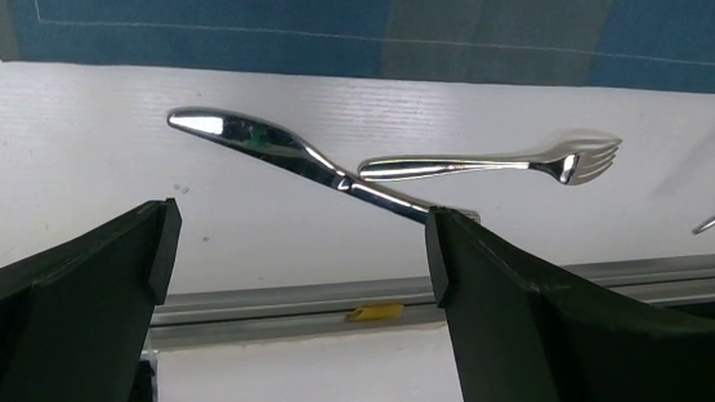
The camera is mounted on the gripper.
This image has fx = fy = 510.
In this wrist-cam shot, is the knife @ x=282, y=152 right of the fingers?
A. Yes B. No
B.
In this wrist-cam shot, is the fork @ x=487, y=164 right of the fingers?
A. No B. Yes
B.
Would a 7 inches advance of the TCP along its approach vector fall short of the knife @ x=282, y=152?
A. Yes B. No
B.
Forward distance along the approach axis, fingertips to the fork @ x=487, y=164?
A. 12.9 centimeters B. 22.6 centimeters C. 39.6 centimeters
A.
